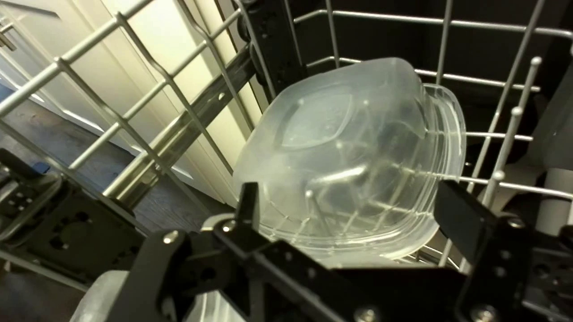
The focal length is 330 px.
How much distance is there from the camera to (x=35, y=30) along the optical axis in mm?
611

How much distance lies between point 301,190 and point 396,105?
8.3 cm

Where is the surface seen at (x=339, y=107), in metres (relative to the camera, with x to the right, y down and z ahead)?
(0.037, -0.039, 0.234)

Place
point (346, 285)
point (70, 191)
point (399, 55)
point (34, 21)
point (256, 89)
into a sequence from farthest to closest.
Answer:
point (34, 21) → point (256, 89) → point (399, 55) → point (70, 191) → point (346, 285)

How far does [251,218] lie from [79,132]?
4.951ft

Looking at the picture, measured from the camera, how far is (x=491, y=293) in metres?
0.07

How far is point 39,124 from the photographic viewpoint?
1.47m

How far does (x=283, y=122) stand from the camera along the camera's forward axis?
260mm

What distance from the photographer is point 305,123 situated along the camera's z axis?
9.53 inches

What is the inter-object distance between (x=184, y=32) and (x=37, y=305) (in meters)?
0.98

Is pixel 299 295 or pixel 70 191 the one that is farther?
pixel 70 191

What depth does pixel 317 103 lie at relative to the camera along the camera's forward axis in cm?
25.2

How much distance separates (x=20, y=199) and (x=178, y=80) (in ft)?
0.98

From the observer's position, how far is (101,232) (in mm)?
208

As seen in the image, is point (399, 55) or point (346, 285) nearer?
point (346, 285)

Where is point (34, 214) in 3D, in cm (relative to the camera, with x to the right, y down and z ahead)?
(-13.1, 2.7, 17.0)

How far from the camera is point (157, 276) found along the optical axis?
89mm
